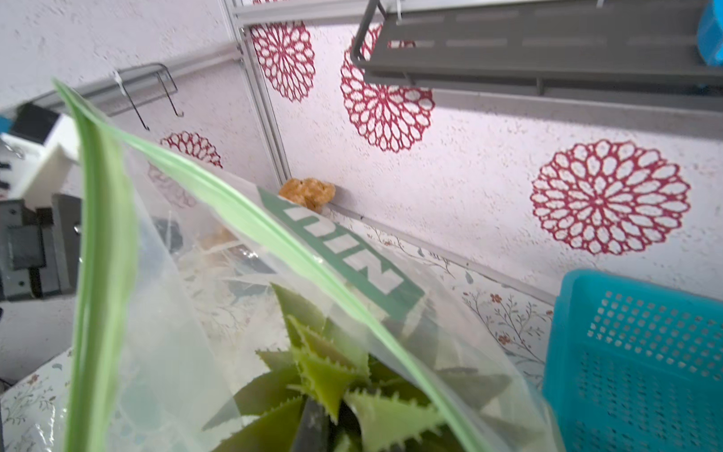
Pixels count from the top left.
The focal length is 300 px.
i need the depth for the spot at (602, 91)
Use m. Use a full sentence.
The spot at (602, 91) sits 0.289 m from the camera.
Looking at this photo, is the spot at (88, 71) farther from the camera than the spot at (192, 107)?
no
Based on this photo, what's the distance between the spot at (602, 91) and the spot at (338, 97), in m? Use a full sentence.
The distance from the spot at (602, 91) to the spot at (338, 97) is 0.466 m.
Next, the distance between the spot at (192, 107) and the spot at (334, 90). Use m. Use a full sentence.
The segment joining the spot at (192, 107) and the spot at (334, 90) has a length of 0.337 m.
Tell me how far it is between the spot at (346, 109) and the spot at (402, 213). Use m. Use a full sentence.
The distance from the spot at (346, 109) to the spot at (402, 213) is 0.248 m.
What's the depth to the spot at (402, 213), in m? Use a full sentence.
The image puts the spot at (402, 213) at a depth of 0.704 m.
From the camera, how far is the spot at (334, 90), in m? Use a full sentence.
Seen from the camera, the spot at (334, 90) lies at a depth of 0.641 m.
